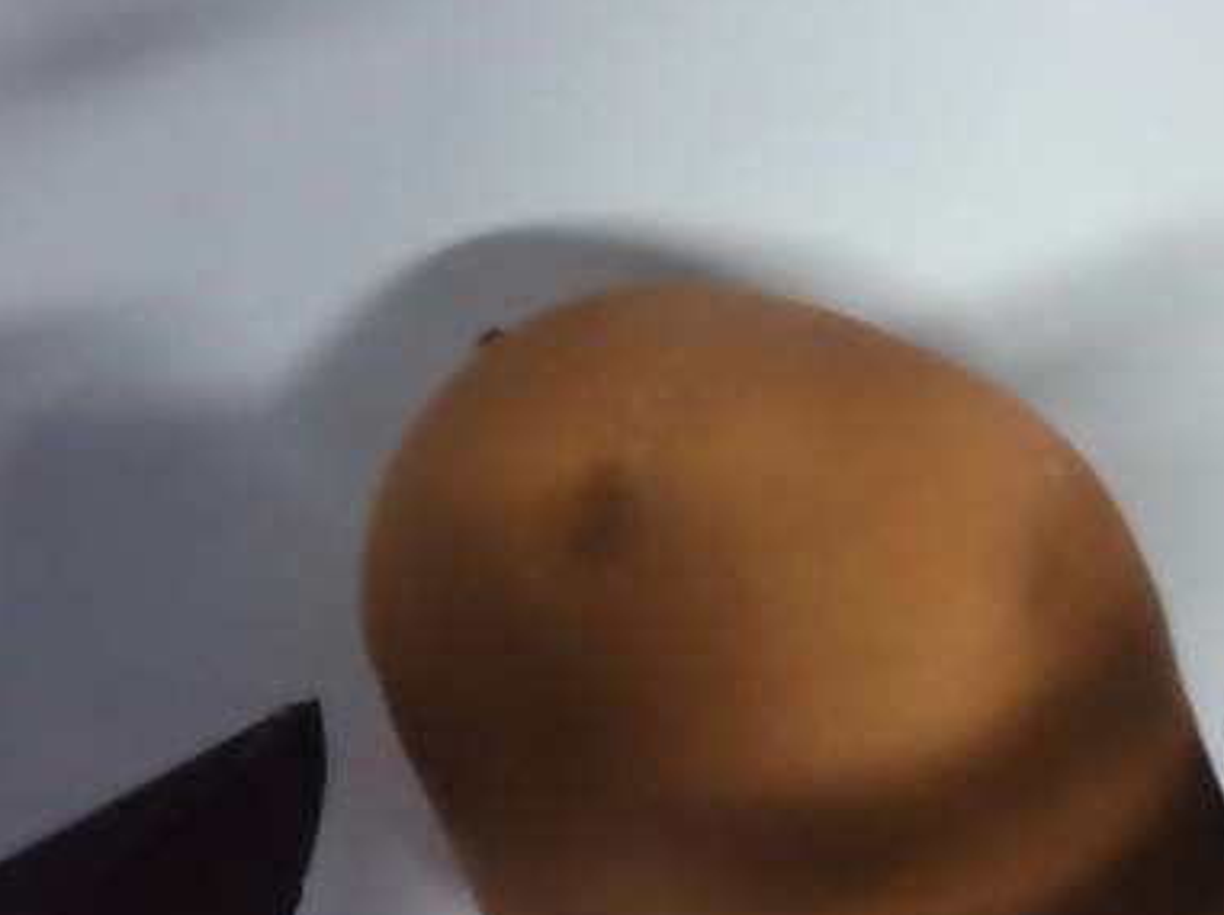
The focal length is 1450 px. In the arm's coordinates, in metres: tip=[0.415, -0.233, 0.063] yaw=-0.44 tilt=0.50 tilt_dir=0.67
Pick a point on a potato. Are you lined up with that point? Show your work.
Potato: at (795, 759)
Where the gripper would land: (784, 746)
Error right in the image ≈ -0.004 m
Error up in the image ≈ 0.001 m
Image right, in the arm's axes = (cos(yaw), sin(yaw)) = (cos(-0.44), sin(-0.44)) = (0.905, -0.426)
Image up, in the arm's axes = (-sin(yaw), cos(yaw)) = (0.426, 0.905)
Move = error right × image right + error up × image up = -0.004 × (0.905, -0.426) + 0.001 × (0.426, 0.905) = (-0.003, 0.003) m
Target = tip + move = (0.415, -0.233) + (-0.003, 0.003) = (0.412, -0.230) m
Length of the move = √((-0.003)² + 0.003²) = 0.004 m
Lined up (within 0.02 m)? 0.004 < 0.02, so yes
